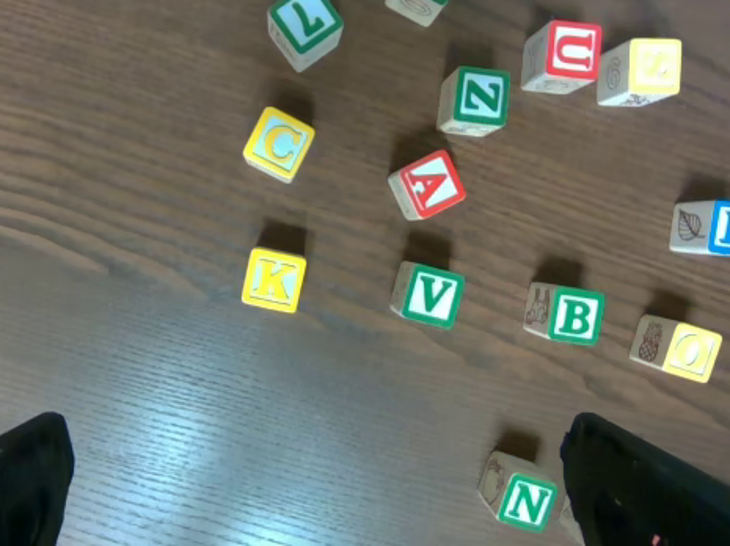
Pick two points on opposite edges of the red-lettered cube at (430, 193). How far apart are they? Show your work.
Actual size ≈ 3.0 cm
Endpoints: (415, 163), (440, 213)
Apparent size = √((440 - 415)² + (213 - 163)²) = 56 px
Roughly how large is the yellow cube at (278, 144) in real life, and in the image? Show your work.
Actual size ≈ 3.1 cm
Endpoints: (265, 171), (292, 118)
Apparent size = √((292 - 265)² + (171 - 118)²) = 59 px
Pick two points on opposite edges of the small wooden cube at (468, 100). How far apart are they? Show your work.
Actual size ≈ 3.7 cm
Endpoints: (440, 98), (507, 105)
Apparent size = √((507 - 440)² + (105 - 98)²) = 67 px
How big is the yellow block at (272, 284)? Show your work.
Actual size ≈ 3.0 cm
Endpoints: (267, 309), (280, 253)
Apparent size = √((280 - 267)² + (309 - 253)²) = 57 px
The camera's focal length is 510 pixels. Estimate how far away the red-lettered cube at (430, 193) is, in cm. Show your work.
Depth = focal length · actual size / apparent size = 510 · 3.0 / 56 = 27.3 cm
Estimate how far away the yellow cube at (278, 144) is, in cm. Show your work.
Depth = focal length · actual size / apparent size = 510 · 3.1 / 59 = 26.8 cm
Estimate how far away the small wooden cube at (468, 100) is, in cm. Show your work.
Depth = focal length · actual size / apparent size = 510 · 3.7 / 67 = 28.2 cm
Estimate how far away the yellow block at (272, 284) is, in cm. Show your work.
Depth = focal length · actual size / apparent size = 510 · 3.0 / 57 = 26.8 cm
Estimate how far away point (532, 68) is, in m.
0.291
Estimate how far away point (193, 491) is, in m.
0.308
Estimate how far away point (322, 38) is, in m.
0.268
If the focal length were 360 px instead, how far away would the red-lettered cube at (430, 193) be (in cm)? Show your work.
Depth = focal length · actual size / apparent size = 360 · 3.0 / 56 = 19.3 cm
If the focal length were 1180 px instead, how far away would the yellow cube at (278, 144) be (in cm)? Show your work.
Depth = focal length · actual size / apparent size = 1180 · 3.1 / 59 = 62.0 cm
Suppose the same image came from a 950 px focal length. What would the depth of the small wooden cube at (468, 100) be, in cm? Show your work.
Depth = focal length · actual size / apparent size = 950 · 3.7 / 67 = 52.5 cm
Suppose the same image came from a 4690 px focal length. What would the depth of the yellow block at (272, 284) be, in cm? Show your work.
Depth = focal length · actual size / apparent size = 4690 · 3.0 / 57 = 246.8 cm
